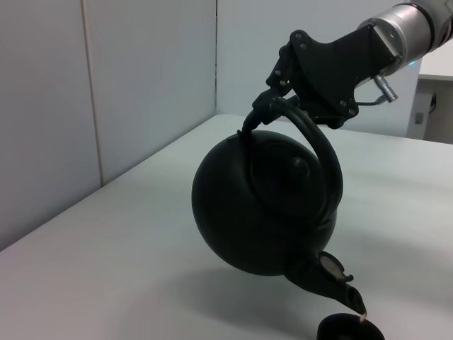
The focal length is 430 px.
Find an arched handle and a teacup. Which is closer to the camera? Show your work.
Arched handle: at (320, 145), depth ≈ 30.7 cm
Teacup: at (350, 330), depth ≈ 34.4 cm
Depths: 30.7 < 34.4
Answer: arched handle
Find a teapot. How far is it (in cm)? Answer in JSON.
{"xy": [262, 205], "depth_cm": 33.0}
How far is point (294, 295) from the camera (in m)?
0.426
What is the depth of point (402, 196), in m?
0.617
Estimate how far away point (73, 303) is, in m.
0.410
